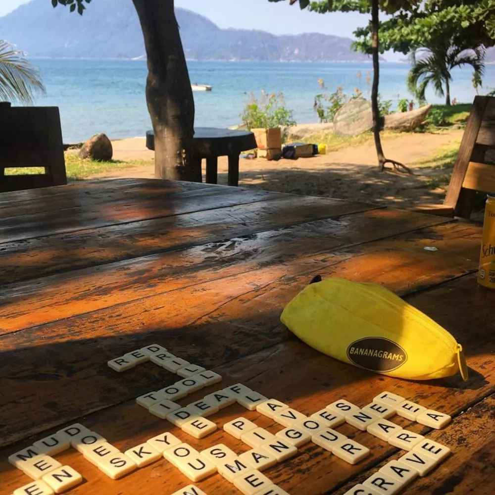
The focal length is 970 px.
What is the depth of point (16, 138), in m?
1.256
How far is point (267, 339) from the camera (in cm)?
90.7
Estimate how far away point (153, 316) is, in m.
0.926
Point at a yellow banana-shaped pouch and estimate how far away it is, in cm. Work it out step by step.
Position in the image: (372, 331)
Edges: (290, 301), (466, 365)
Size in the image = sqrt((466 - 290)**2 + (365 - 301)**2) = 187 px
Physical size ~ 17.0 cm
Distance = focal length * physical size / size in the image = 970 * 17.0 / 187 = 88.2 cm
